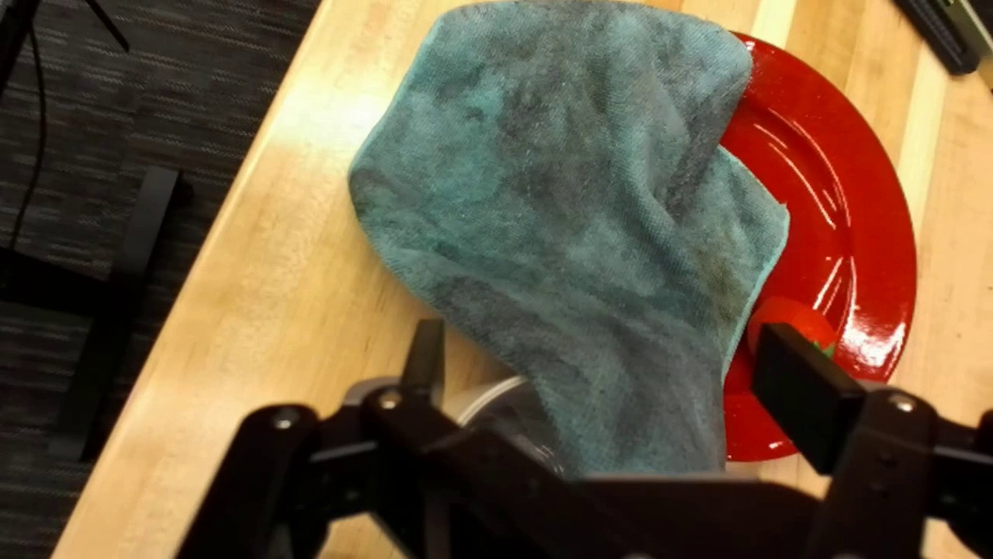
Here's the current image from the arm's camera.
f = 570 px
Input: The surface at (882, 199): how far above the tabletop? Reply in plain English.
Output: Relative to the tabletop, the height of the surface at (882, 199) is 0.023 meters.
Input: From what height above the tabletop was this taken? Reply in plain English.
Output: The camera is 0.314 meters above the tabletop.
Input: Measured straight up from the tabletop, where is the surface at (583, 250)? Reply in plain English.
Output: Relative to the tabletop, the height of the surface at (583, 250) is 0.034 meters.
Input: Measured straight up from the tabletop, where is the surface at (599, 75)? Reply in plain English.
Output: Measured up from the tabletop, the surface at (599, 75) is at 0.039 meters.
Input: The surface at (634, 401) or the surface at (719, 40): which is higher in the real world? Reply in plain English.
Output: Of the surface at (634, 401) and the surface at (719, 40), the surface at (634, 401) is higher.
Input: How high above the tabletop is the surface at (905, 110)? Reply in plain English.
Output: The surface at (905, 110) is 0.000 meters above the tabletop.
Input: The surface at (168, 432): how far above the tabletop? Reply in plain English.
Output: The surface at (168, 432) is 0.000 meters above the tabletop.
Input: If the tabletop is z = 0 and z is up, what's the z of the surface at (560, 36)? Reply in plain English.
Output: Relative to the tabletop, the height of the surface at (560, 36) is 0.030 meters.
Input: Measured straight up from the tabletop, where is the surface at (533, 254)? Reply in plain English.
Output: Measured up from the tabletop, the surface at (533, 254) is at 0.030 meters.
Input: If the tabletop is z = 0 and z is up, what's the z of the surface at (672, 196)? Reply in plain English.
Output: Relative to the tabletop, the height of the surface at (672, 196) is 0.025 meters.
